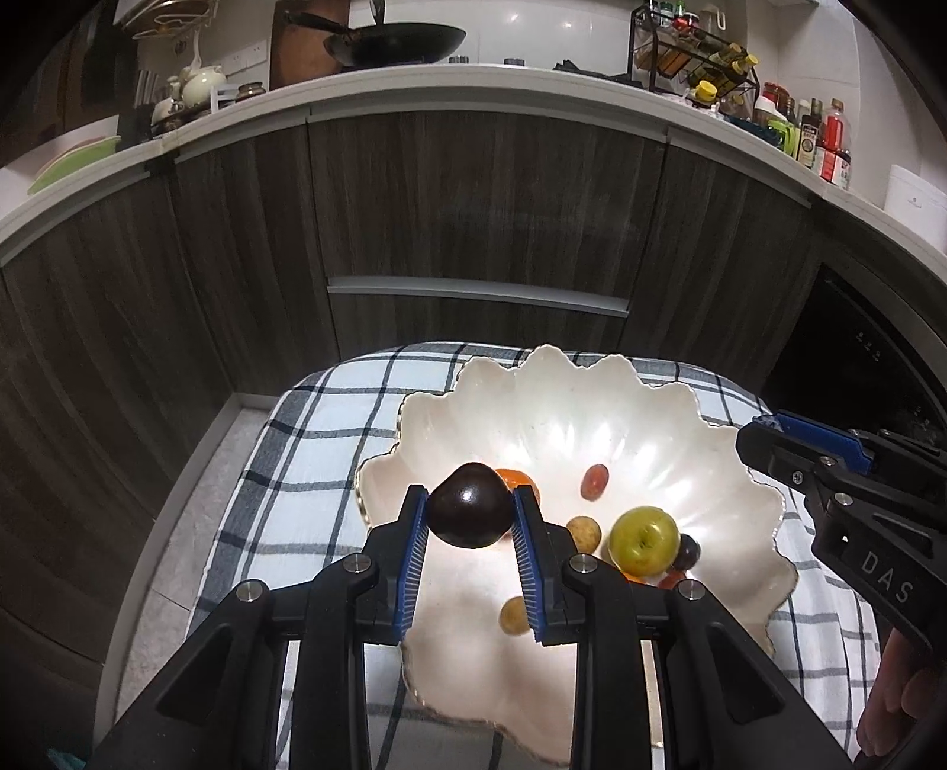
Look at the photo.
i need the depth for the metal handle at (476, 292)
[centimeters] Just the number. 64.2
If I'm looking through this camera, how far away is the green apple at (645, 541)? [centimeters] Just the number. 19.0
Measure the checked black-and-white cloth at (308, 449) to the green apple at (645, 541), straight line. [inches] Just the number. 10.3
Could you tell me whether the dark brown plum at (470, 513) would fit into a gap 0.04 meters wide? yes
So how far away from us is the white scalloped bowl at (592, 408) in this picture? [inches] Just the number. 11.5
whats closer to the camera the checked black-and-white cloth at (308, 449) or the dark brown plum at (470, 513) dark brown plum
